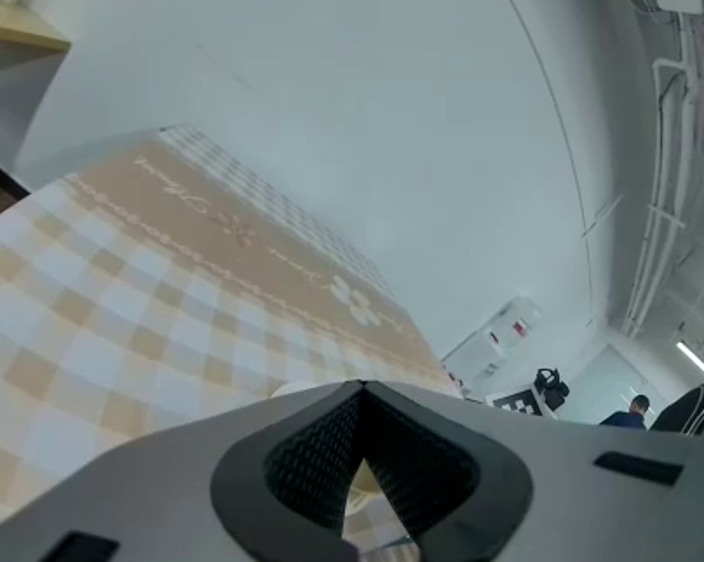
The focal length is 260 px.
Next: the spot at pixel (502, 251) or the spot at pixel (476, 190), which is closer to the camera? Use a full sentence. Between the spot at pixel (502, 251) and the spot at pixel (476, 190), the one closer to the camera is the spot at pixel (476, 190).
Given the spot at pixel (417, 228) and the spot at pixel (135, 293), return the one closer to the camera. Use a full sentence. Between the spot at pixel (135, 293) and the spot at pixel (417, 228), the nearer to the camera turns out to be the spot at pixel (135, 293).
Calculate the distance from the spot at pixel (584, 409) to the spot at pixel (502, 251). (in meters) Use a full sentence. Measured point to point, the spot at pixel (584, 409) and the spot at pixel (502, 251) are 4.37 m apart.
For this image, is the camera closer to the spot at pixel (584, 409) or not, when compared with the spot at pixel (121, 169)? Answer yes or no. No
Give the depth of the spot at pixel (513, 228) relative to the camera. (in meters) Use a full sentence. The range from the camera to the spot at pixel (513, 228) is 1.52 m.
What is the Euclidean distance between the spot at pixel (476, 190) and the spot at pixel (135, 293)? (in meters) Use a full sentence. As the crow flies, the spot at pixel (476, 190) to the spot at pixel (135, 293) is 1.45 m.
